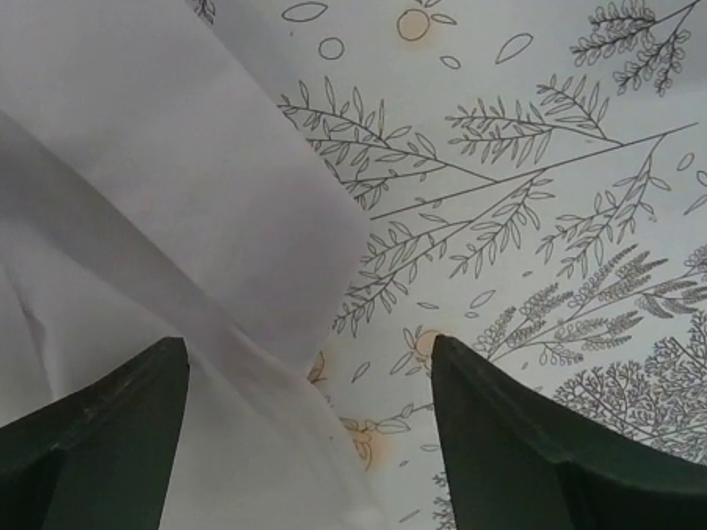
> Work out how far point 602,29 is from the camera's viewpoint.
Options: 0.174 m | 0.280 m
0.174 m
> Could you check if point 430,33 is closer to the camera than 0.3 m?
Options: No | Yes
Yes
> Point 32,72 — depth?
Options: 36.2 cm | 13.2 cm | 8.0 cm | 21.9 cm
13.2 cm
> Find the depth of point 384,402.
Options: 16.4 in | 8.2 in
8.2 in
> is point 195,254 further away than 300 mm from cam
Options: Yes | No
No
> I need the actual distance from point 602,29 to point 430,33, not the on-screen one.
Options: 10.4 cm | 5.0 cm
5.0 cm
